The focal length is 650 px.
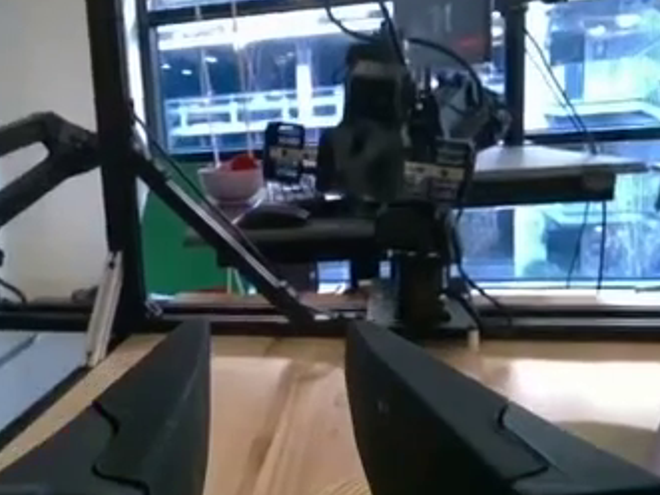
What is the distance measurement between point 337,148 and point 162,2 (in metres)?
3.357

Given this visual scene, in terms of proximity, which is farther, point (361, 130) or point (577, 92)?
point (577, 92)

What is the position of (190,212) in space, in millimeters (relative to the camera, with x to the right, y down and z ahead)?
(-174, -43, 788)

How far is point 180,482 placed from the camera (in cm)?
7.4

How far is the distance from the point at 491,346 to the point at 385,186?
0.277 meters

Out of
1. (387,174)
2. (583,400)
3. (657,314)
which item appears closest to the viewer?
(387,174)

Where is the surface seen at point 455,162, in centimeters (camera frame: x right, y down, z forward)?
(10.5, -7.4, 58.1)

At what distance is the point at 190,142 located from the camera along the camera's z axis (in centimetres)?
366.0

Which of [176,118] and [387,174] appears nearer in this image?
[387,174]

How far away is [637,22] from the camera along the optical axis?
11.325ft

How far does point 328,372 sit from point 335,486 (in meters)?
0.209

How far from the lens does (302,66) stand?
3.495m

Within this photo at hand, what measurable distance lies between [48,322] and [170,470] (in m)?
0.847

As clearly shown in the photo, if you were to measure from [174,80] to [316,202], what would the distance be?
8.830 feet

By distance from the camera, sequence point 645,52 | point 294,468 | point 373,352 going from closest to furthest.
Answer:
point 373,352 → point 294,468 → point 645,52

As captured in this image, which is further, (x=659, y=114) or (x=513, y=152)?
(x=659, y=114)

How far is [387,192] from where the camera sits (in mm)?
561

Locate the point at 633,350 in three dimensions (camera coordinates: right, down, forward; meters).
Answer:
(0.310, 0.106, 0.732)

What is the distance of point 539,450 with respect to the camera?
0.068 meters

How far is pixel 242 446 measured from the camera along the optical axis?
0.535 meters

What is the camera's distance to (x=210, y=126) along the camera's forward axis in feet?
11.898

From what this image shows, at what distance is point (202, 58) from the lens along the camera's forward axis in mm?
3552

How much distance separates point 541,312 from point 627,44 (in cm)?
314.0
